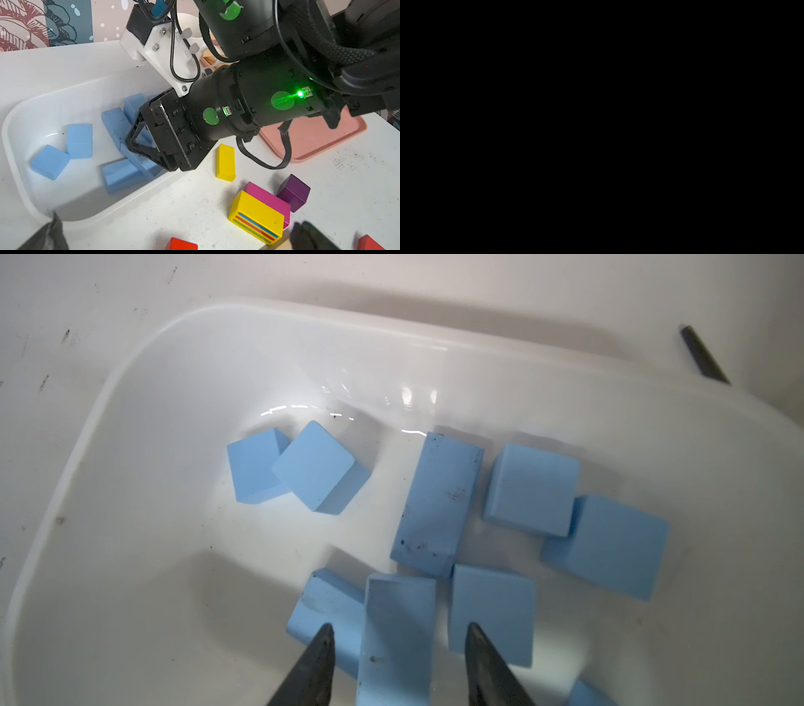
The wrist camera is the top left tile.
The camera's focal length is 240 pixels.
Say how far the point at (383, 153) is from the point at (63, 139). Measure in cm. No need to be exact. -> around 58 cm
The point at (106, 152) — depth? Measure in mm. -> around 326 mm
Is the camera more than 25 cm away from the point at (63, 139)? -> yes
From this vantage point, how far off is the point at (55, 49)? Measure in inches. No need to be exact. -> around 17 in
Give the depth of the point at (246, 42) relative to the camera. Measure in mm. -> around 160 mm
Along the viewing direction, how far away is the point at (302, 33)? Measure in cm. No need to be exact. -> around 15 cm
